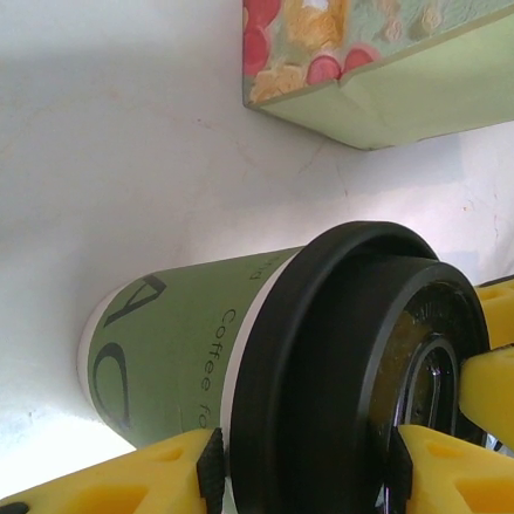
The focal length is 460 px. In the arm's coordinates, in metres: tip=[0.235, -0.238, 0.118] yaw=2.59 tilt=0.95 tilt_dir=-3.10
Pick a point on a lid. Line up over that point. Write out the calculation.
Lid: at (305, 492)
Where the gripper would land: (303, 451)
Error right in the image ≈ -0.009 m
Error up in the image ≈ -0.003 m
Image right, in the arm's axes = (cos(yaw), sin(yaw)) = (cos(2.59), sin(2.59)) = (-0.852, 0.524)
Image up, in the arm's axes = (-sin(yaw), cos(yaw)) = (-0.524, -0.852)
Move = error right · image right + error up · image up = -0.009 · (-0.852, 0.524) + (-0.003) · (-0.524, -0.852) = (0.009, -0.002) m
New position = tip + move = (0.235, -0.238) + (0.009, -0.002) = (0.244, -0.240) m
Distance to move = √(0.009² + (-0.002)²) = 0.009 m
Already lined up (within 0.02 m)? 0.009 < 0.02, so yes
